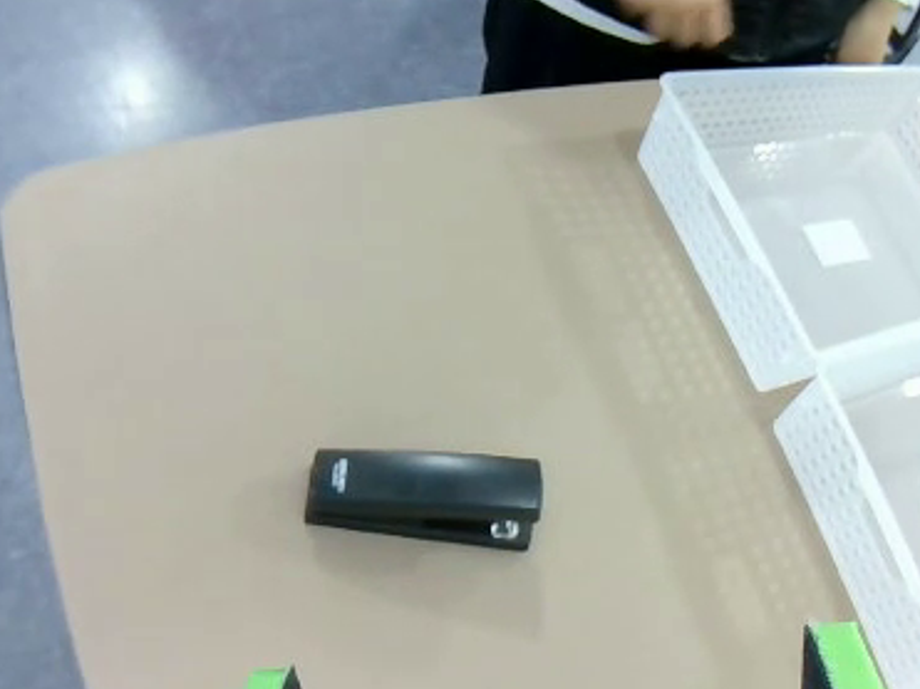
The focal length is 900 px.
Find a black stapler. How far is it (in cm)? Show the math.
Pixel: (422, 496)
Opposite edges: (310, 486), (540, 506)
Size in pixels = √((540 − 310)² + (506 − 486)²) = 231 px
Real size ≈ 11.2 cm
Depth = focal length × real size ÷ size in pixels = 900 × 11.2 ÷ 231 = 43.6 cm
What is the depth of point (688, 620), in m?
0.487
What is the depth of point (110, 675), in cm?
40.2
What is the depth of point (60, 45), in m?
1.639
